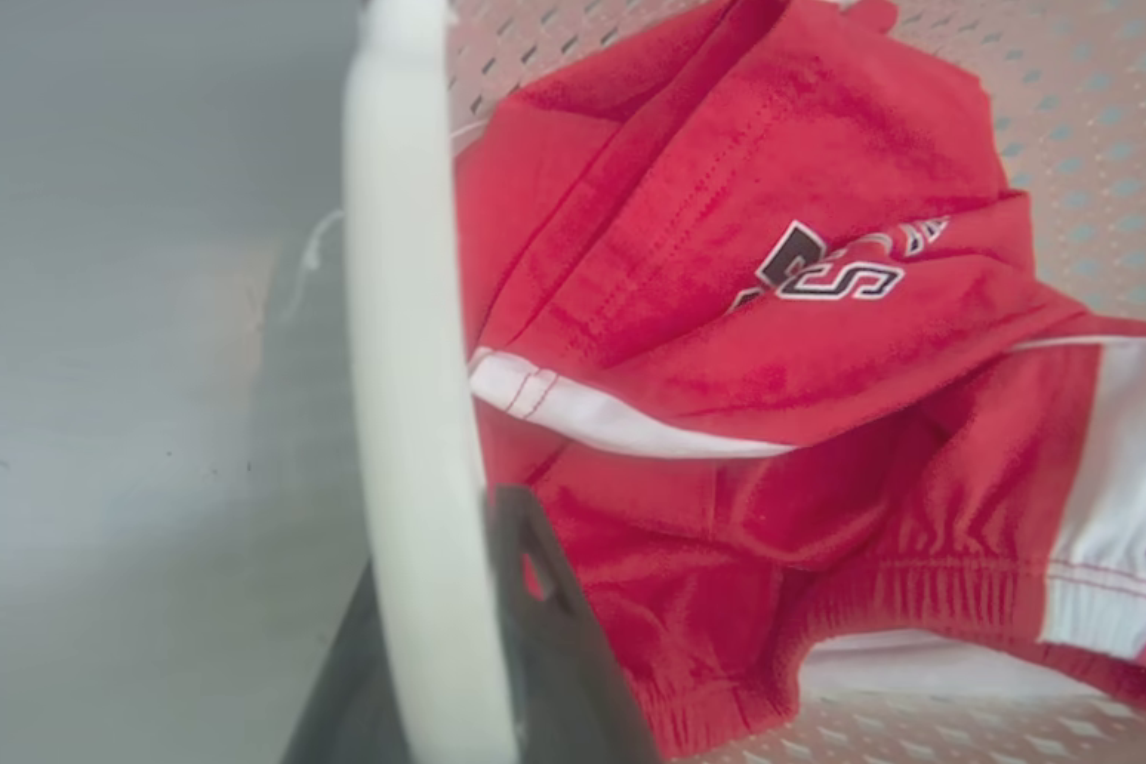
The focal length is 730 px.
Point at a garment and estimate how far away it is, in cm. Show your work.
Pixel: (840, 436)
Opposite edges: (847, 12), (903, 627)
Apparent size = sqrt((903 - 847)^2 + (627 - 12)^2) = 618 px
True size: about 15.7 cm
Depth = focal length * true size / apparent size = 730 * 15.7 / 618 = 18.5 cm
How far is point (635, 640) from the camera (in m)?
0.21
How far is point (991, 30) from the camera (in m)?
0.24
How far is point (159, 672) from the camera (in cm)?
23.1
